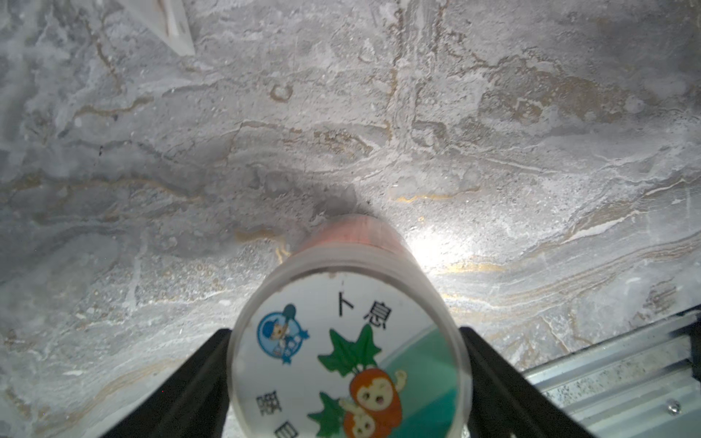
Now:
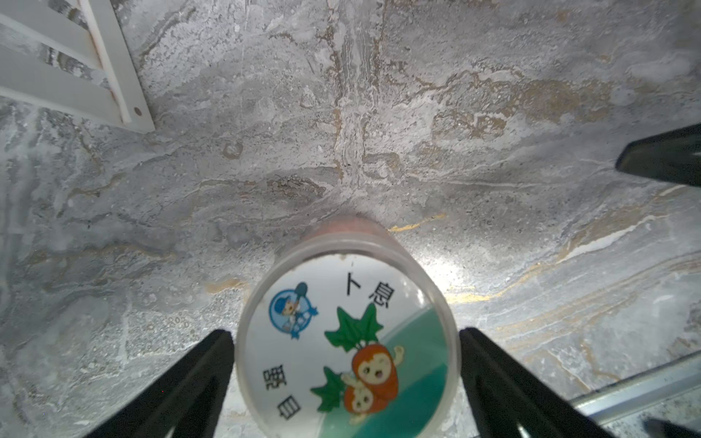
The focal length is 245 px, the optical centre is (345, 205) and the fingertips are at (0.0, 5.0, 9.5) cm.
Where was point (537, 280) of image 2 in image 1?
[544, 257]
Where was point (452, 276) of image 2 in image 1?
[476, 247]
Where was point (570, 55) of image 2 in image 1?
[602, 59]
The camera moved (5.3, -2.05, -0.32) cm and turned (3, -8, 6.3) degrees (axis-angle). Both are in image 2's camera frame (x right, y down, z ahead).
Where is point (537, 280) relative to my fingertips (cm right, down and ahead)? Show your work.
Match in image 1: (544, 257)
Lens distortion: small
Corrected for the turn = (544, 257) rotated by (-3, 8, -6.3) degrees = (618, 251)
Shift in x = 618 − 537 = 81 px
Pixels from centre = 618 − 345 = 273 px
Depth = (focal length × move right − pixels from centre × move ahead) ÷ shift = (245 × 5.3 − 273 × (-0.32)) ÷ 81 = (1298.5 − (-87.36)) ÷ 81 = 1385.86 ÷ 81 = 17.1 cm
Right of the camera ≈ 13.4 cm
Down from the camera ≈ 5.0 cm
Offset = (right, down, depth) − fingertips = (13.4, 5.0, 17.1) − (0.0, 5.0, 9.5) = (13.4, 0.0, 7.6) cm
Between the fingers? no
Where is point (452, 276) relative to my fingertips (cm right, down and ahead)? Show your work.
Match in image 1: (476, 247)
Lens distortion: small
Corrected for the turn = (476, 247) rotated by (-3, 8, -6.3) degrees = (531, 247)
Shift in x = 531 − 452 = 79 px
Pixels from centre = 531 − 345 = 186 px
Depth = (focal length × move right − pixels from centre × move ahead) ÷ shift = (245 × 5.3 − 186 × (-0.32)) ÷ 79 = (1298.5 − (-59.52)) ÷ 79 = 1358.02 ÷ 79 = 17.2 cm
Right of the camera ≈ 7.6 cm
Down from the camera ≈ 4.7 cm
Offset = (right, down, depth) − fingertips = (7.6, 4.7, 17.2) − (0.0, 5.0, 9.5) = (7.6, -0.3, 7.7) cm
Between the fingers? no
